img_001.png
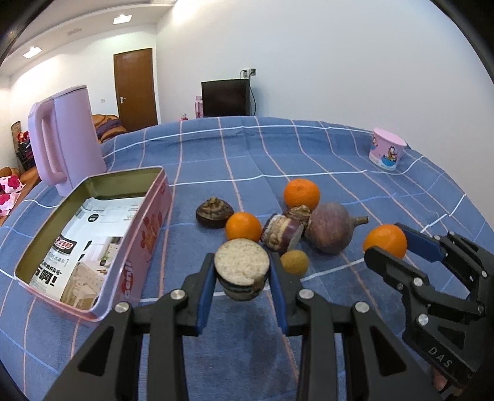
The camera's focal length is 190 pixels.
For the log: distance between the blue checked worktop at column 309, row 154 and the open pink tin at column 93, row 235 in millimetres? 422
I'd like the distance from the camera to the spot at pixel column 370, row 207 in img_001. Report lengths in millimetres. 231
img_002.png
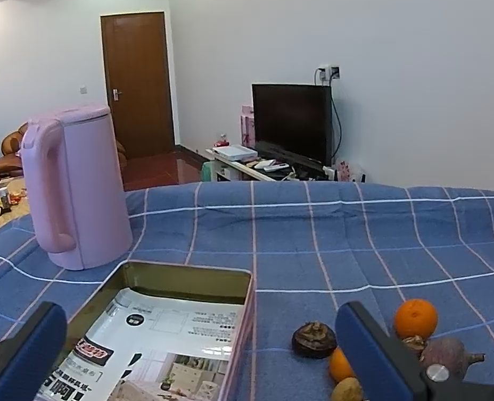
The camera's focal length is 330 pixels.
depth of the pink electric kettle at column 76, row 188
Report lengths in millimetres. 367
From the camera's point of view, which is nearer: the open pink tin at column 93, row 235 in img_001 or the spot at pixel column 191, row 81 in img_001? open pink tin at column 93, row 235 in img_001
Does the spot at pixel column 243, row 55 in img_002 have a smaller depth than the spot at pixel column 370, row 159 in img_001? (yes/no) no
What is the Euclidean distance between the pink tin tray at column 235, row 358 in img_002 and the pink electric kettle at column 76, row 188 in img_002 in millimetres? 286
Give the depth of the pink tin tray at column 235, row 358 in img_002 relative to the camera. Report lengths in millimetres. 223
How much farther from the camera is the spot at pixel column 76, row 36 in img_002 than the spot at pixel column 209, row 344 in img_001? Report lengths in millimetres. 3255
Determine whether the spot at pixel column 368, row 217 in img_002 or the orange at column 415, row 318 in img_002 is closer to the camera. orange at column 415, row 318 in img_002
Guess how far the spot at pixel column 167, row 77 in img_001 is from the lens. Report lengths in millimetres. 2694
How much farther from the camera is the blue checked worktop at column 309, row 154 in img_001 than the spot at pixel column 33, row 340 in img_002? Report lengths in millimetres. 314
